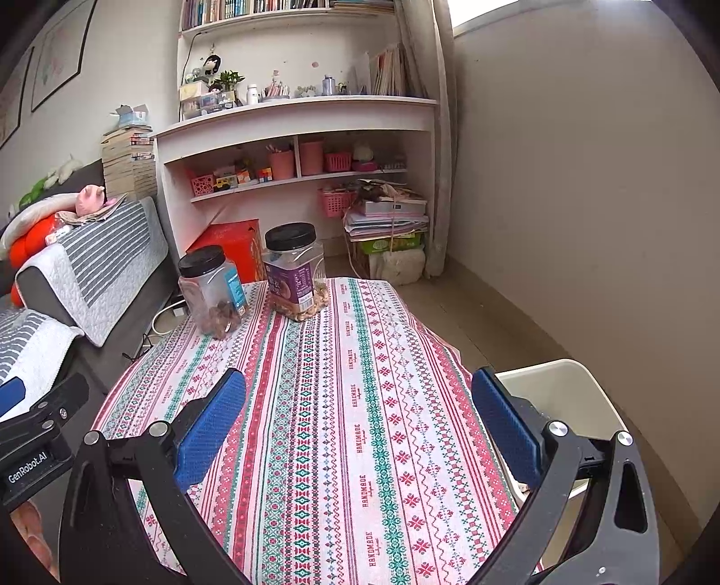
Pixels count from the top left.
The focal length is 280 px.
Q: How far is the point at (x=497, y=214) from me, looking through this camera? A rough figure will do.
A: Its depth is about 84 cm.
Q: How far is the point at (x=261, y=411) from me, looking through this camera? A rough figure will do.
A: Its depth is about 34 cm.
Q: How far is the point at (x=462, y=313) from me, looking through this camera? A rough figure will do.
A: Its depth is about 95 cm.
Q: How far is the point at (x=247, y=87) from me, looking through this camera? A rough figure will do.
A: Its depth is about 91 cm.
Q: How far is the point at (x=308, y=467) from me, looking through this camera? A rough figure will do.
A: Its depth is about 27 cm.
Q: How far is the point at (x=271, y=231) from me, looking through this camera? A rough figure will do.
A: Its depth is about 49 cm.
